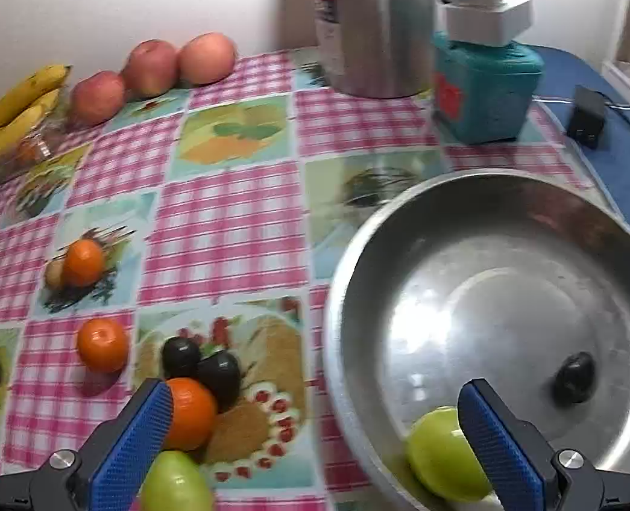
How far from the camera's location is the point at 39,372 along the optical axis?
21.3 centimetres

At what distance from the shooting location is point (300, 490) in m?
0.161

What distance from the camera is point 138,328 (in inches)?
8.95

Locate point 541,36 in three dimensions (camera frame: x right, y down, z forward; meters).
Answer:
(0.352, -0.351, 0.425)

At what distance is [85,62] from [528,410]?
2.073ft

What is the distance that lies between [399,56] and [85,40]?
16.78 inches

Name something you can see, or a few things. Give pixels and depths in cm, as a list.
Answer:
- checked fruit-print tablecloth (225, 227): 26.9 cm
- teal box (486, 98): 25.4 cm
- green fruit (442, 454): 13.2 cm
- orange mandarin (189, 413): 16.1 cm

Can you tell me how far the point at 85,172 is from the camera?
0.343 meters

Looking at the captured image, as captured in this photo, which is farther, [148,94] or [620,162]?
[148,94]

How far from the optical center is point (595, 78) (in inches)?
14.91

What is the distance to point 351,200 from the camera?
270 mm

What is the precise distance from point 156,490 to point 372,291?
0.156 m

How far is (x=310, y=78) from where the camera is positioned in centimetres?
39.4

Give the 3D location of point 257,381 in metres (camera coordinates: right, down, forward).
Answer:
(-0.033, 0.071, 0.199)

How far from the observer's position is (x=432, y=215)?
0.229 metres

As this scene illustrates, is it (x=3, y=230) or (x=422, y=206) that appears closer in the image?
(x=422, y=206)

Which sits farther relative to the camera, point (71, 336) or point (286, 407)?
point (71, 336)

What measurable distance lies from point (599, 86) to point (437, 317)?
1.502 ft
